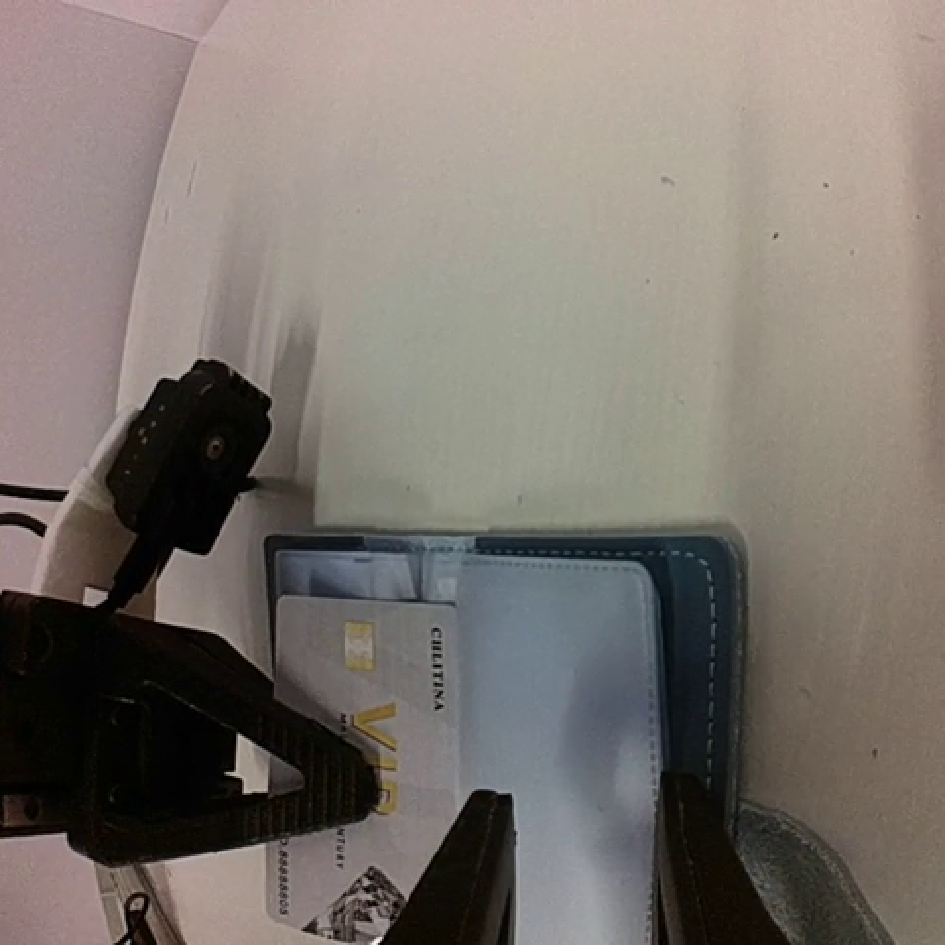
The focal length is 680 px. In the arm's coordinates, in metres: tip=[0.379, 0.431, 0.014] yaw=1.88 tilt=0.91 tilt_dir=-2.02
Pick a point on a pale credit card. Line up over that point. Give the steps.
Pale credit card: pixel (378, 690)
Spot straight below the gripper: (618, 797)
Gap right in the picture ≈ -0.063 m
Gap up in the picture ≈ 0.010 m
Picture right, in the arm's axes = (cos(yaw), sin(yaw)) = (cos(1.88), sin(1.88)) = (-0.304, 0.953)
Picture up, in the arm's axes = (-sin(yaw), cos(yaw)) = (-0.953, -0.304)
Move = gap right × picture right + gap up × picture up = -0.063 × (-0.304, 0.953) + 0.010 × (-0.953, -0.304) = (0.010, -0.063) m
Target = tip + move = (0.379, 0.431) + (0.010, -0.063) = (0.389, 0.368) m
Length of the move = √(0.010² + (-0.063)²) = 0.064 m
Lined up before moving (within 0.02 m)? 0.064 ≥ 0.02, so no
